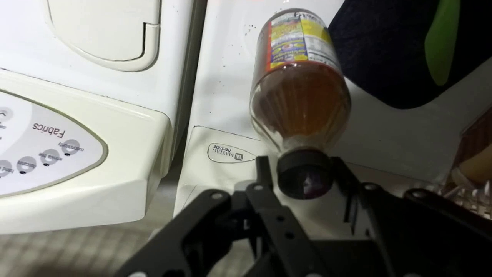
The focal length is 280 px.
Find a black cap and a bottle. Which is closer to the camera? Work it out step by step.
Black cap: at (303, 166), depth ≈ 14.9 cm
Bottle: at (300, 104), depth ≈ 18.0 cm
Compare the depths: 14.9 < 18.0
Closer: black cap
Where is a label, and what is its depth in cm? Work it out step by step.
Location: (300, 40)
Edge pixels: (268, 41), (332, 43)
Size in pixels = √((332 - 268)² + (43 - 41)²) = 64 px
True size ≈ 5.2 cm
Distance = focal length · true size / size in pixels = 280 · 5.2 / 64 = 22.8 cm
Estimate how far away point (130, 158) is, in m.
0.340
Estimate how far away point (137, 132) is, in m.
0.356
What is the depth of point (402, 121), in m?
0.352
